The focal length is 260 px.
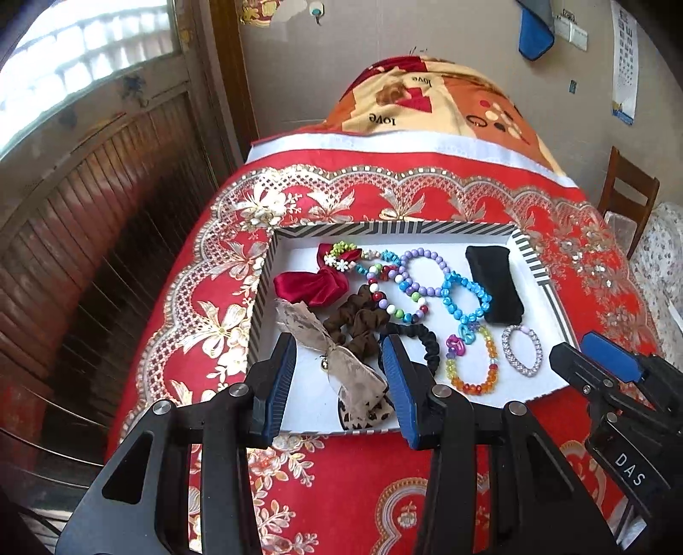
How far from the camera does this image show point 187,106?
424mm

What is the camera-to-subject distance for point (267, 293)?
26.6cm

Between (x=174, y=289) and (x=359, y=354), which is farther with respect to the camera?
(x=174, y=289)

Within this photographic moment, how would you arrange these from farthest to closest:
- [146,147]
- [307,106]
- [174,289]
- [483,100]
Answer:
1. [307,106]
2. [483,100]
3. [146,147]
4. [174,289]

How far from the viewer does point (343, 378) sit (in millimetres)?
201

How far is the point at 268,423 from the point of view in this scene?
0.225ft

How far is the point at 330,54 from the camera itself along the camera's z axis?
20.13 inches

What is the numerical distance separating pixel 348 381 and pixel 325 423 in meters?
0.046

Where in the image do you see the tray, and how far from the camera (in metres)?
(397,229), 0.313 metres

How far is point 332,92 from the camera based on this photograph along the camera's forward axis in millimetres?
608

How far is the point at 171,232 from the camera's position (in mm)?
469

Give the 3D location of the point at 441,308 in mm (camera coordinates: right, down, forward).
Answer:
(112, 30, 269)

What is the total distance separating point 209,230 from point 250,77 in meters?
0.552

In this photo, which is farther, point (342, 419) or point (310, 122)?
point (310, 122)

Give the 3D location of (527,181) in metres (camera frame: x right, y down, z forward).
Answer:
(0.356, -0.186, 0.376)

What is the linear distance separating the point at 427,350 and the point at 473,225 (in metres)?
0.183

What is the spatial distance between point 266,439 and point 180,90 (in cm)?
63.5

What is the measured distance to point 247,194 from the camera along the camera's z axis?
1.327ft
